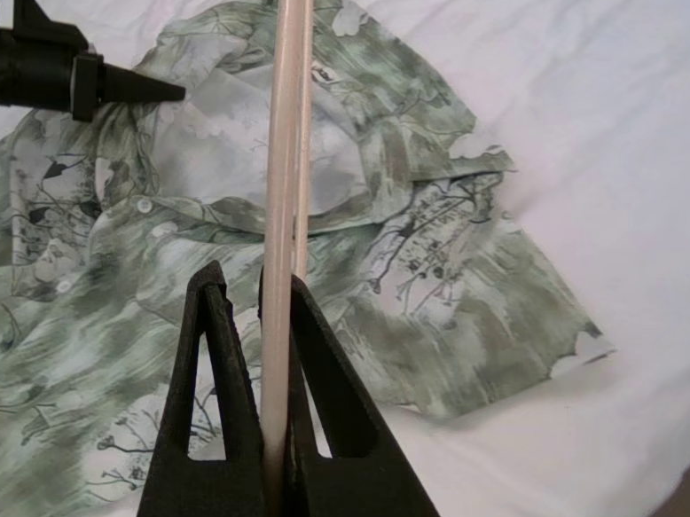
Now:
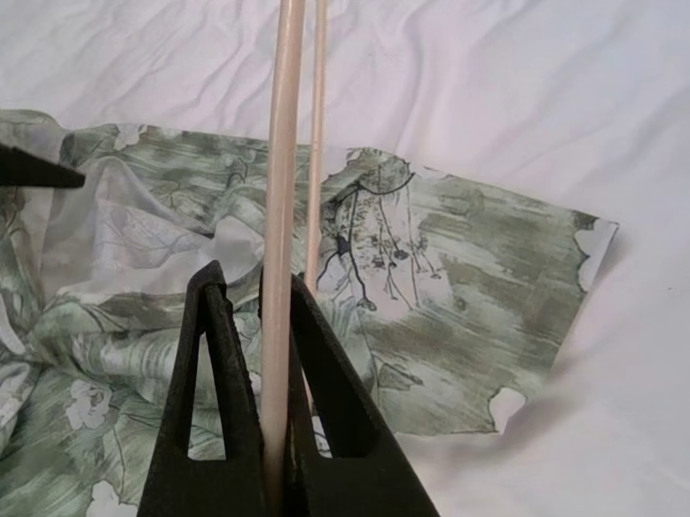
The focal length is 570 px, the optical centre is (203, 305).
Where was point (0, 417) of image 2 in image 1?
out of view
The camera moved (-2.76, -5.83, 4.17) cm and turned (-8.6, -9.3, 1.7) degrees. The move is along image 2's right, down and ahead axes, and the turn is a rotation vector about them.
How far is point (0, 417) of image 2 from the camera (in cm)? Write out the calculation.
Same point in image 1: out of view, so can't triangulate
Depth by eye ≈ 41.5 cm
